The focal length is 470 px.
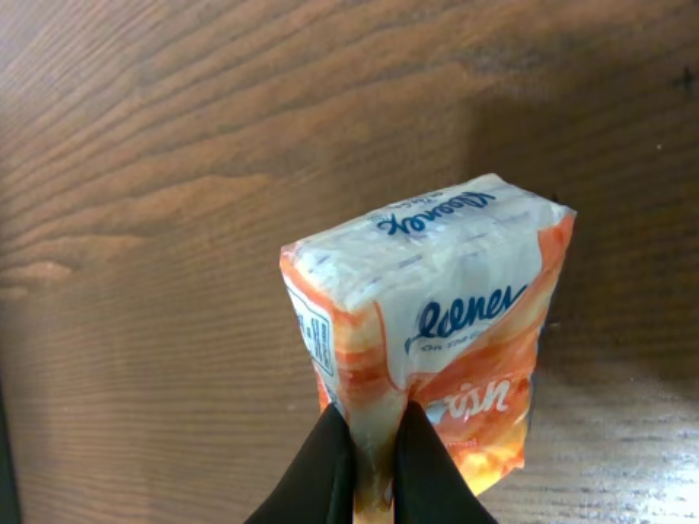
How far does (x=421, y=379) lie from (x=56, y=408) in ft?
0.938

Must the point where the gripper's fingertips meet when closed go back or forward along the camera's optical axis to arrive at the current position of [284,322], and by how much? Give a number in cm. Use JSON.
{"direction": "forward", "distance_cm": 8.1}

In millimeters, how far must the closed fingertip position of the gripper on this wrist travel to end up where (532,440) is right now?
57

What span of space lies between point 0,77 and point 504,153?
338 millimetres

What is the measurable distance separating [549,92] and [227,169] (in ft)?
0.403

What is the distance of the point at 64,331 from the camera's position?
0.278 m

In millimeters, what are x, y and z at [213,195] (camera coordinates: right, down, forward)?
(-55, -27, 196)

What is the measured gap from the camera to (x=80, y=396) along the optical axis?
0.271 metres

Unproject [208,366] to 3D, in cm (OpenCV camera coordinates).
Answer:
(-6.0, 4.4, 20.3)

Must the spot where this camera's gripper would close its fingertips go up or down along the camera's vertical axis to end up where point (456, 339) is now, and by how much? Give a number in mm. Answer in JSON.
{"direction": "up", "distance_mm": 20}

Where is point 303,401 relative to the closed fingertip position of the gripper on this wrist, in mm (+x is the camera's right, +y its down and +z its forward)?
(-19, 17, 78)

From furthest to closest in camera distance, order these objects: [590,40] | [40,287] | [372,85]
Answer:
[40,287]
[372,85]
[590,40]

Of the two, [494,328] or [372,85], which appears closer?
[494,328]

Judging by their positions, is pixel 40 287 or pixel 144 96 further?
pixel 40 287

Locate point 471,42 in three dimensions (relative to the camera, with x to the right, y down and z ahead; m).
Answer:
(0.034, -0.061, 0.130)

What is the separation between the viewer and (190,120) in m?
0.202

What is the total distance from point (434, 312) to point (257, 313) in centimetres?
11.7

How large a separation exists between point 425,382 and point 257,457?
0.126 meters

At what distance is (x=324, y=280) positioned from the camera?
3.03 inches

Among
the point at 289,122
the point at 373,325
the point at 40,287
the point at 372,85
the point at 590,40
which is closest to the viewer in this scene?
the point at 373,325

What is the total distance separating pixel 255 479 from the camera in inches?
7.47

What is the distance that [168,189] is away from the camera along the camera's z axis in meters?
0.213

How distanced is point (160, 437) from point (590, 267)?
20.4cm

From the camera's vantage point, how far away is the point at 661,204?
105 millimetres

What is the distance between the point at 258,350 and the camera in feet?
0.607

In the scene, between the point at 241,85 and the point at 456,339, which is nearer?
the point at 456,339

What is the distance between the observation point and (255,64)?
178 mm
